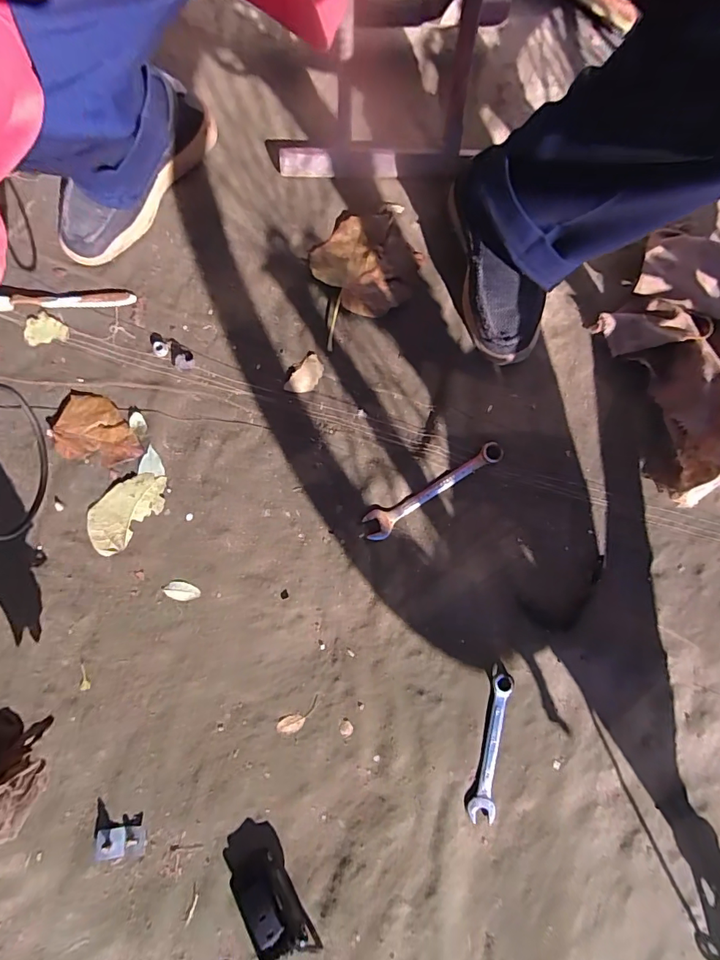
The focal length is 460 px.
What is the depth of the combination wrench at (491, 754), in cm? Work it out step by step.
Edges: (498, 665), (476, 823)
Physical size across the view ≈ 17.4 cm
Size in the image = √((498 - 476)² + (823 - 665)²) = 160 px
Depth = focal length · physical size / size in the image = 460 · 17.4 / 160 = 50.0 cm
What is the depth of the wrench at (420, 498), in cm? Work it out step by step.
Edges: (364, 536), (498, 444)
Physical size across the view ≈ 19.9 cm
Size in the image = √((498 - 364)² + (536 - 444)²) = 163 px
Depth = focal length · physical size / size in the image = 460 · 19.9 / 163 = 56.2 cm
